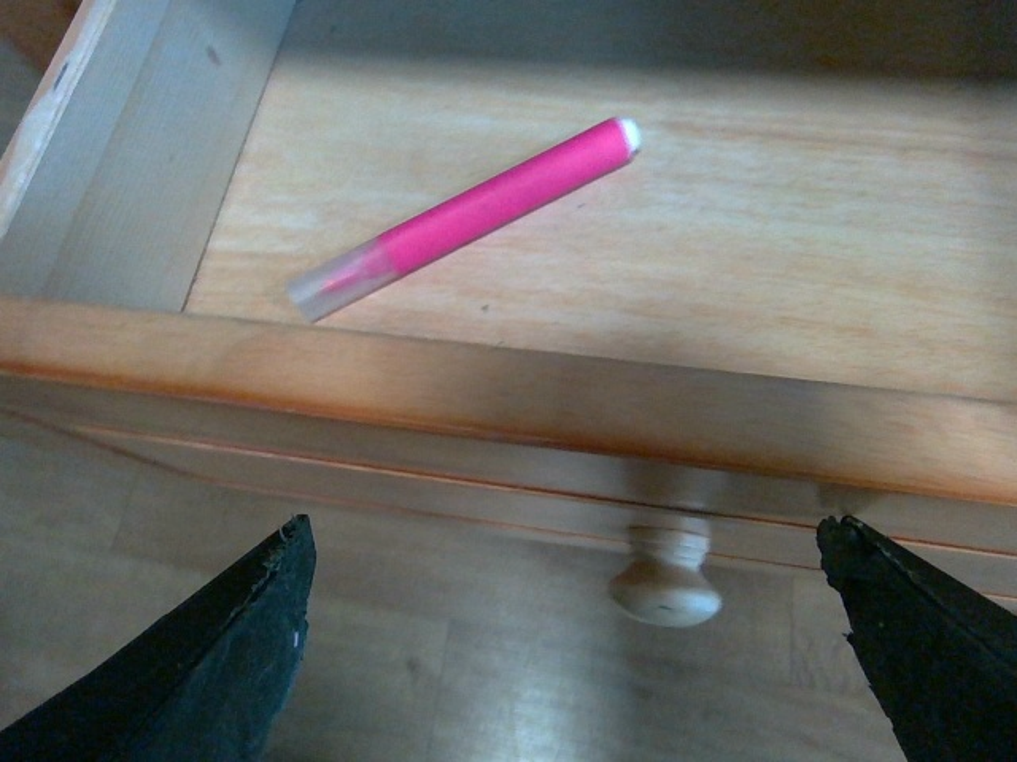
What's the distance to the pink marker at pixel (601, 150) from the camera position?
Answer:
Roughly 21.6 cm.
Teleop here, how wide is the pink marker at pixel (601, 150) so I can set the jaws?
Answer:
Looks like 1.6 cm.
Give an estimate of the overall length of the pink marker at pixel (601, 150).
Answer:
It's 13.2 cm long.
